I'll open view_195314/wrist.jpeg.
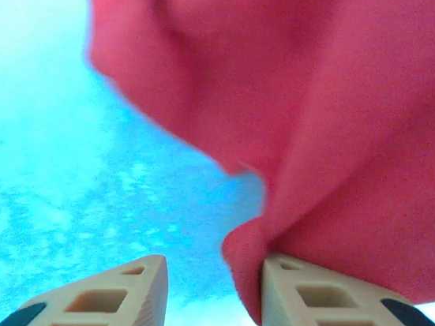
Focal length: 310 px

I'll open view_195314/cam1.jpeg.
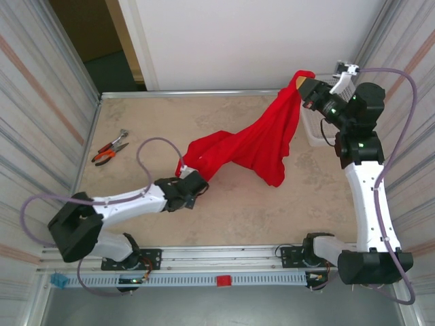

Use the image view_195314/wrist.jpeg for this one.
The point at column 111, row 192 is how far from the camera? 15.0 centimeters
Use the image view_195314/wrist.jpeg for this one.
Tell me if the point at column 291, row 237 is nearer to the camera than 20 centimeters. yep
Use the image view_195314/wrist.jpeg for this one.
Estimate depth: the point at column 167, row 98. 14.2 centimeters
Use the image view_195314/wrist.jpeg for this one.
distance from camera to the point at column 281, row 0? 12.9 centimeters
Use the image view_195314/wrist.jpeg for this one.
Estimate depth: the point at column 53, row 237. 15.6 centimeters
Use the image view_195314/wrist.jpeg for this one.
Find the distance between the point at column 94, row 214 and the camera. 15.2 centimeters
